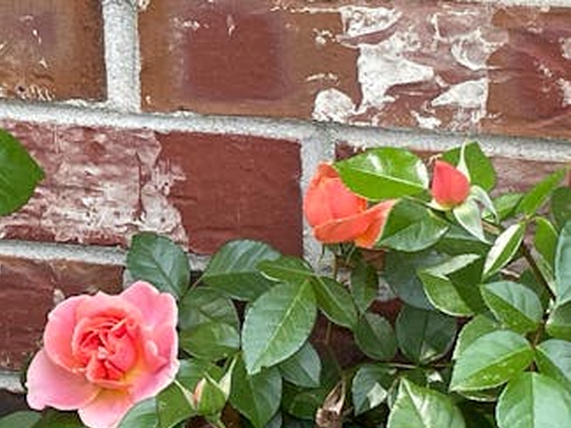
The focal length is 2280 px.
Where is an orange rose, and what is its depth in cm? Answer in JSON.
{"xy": [342, 210], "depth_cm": 89.7}
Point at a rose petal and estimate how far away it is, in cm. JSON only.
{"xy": [57, 386], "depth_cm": 94.4}
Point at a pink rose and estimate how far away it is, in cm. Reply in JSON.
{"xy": [104, 354], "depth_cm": 91.6}
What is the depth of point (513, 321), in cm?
85.4
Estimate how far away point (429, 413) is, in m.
0.88
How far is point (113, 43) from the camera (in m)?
0.96
